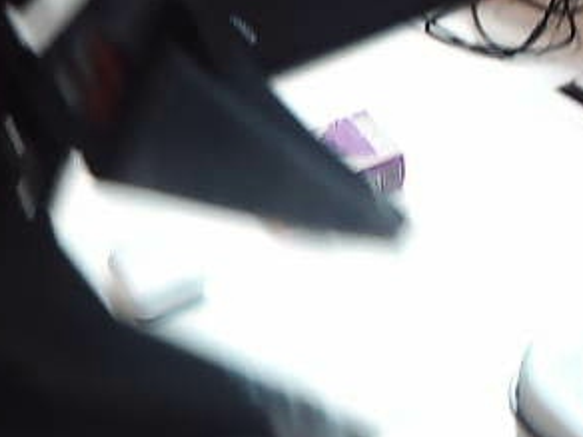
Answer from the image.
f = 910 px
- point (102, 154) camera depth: 21.6 centimeters.
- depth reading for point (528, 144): 53.4 centimeters.
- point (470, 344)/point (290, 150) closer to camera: Point (290, 150).
